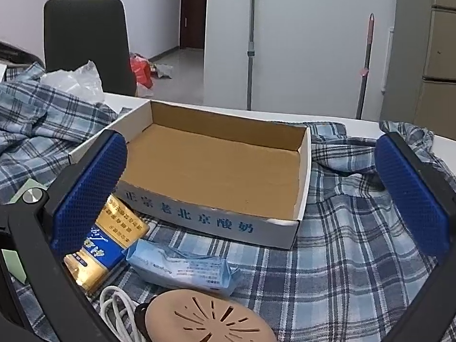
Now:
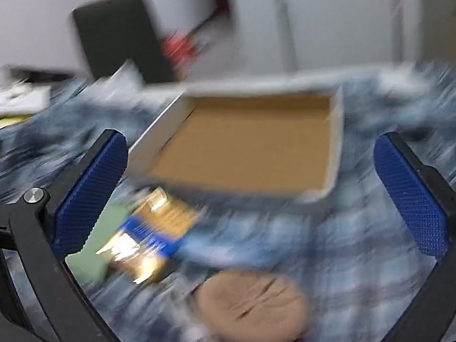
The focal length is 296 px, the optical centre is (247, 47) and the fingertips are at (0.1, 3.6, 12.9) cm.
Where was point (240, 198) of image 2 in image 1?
[197, 215]
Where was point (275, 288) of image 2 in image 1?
[235, 314]
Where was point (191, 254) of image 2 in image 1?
[138, 267]
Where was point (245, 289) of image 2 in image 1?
[206, 310]
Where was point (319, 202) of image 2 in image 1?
[285, 230]
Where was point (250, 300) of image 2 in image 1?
[214, 322]
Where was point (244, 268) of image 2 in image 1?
[199, 289]
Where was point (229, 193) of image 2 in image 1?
[186, 208]
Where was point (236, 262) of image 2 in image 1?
[190, 281]
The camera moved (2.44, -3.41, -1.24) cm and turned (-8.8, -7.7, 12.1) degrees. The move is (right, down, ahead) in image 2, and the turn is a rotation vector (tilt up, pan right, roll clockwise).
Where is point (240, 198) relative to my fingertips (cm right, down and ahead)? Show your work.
Same point in image 1: (197, 215)
Lens distortion: too large to triangulate
Estimated depth ≈ 25.9 cm
Right of the camera ≈ -0.7 cm
Down from the camera ≈ 14.6 cm
From the fingertips = (right, down, depth) − fingertips = (-0.7, 14.6, 25.9) − (0.1, 3.6, 12.9) = (-0.8, 11.0, 13.0) cm
Would closing now pinch that exact spot? no
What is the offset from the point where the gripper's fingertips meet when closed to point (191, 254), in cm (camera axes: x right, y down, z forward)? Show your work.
Same point in image 1: (138, 267)
Lens distortion: too large to triangulate
Estimated depth ≈ 19.9 cm
Right of the camera ≈ -4.7 cm
Down from the camera ≈ 17.3 cm
From the fingertips = (right, down, depth) − fingertips = (-4.7, 17.3, 19.9) − (0.1, 3.6, 12.9) = (-4.8, 13.7, 7.0) cm
Would closing now pinch that exact spot? no
